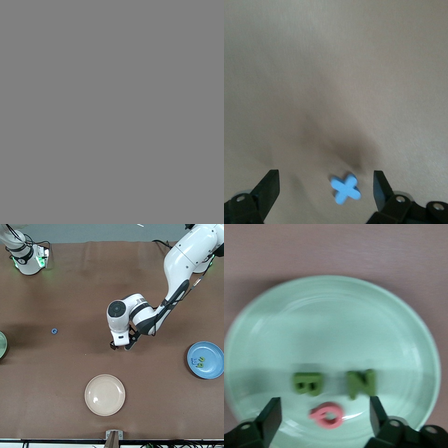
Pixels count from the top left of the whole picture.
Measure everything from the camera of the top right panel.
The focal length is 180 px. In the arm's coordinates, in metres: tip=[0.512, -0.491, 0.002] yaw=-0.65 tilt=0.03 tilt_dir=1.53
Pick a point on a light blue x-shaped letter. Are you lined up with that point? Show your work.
Light blue x-shaped letter: at (345, 189)
Spot straight below the gripper: (326, 178)
Offset right in the picture ≈ 0.017 m
Offset up in the picture ≈ -0.007 m
Picture right, in the arm's axes = (cos(yaw), sin(yaw)) = (cos(-0.65), sin(-0.65)) = (0.796, -0.605)
Picture up, in the arm's axes = (-sin(yaw), cos(yaw)) = (0.605, 0.796)
Move = offset right · picture right + offset up · picture up = 0.017 · (0.796, -0.605) + (-0.007) · (0.605, 0.796) = (0.009, -0.016) m
Goal = tip + move = (0.512, -0.491) + (0.009, -0.016) = (0.521, -0.507) m
Distance to move = √(0.009² + (-0.016)²) = 0.018 m
Lined up (within 0.02 m)? 0.018 < 0.02, so yes
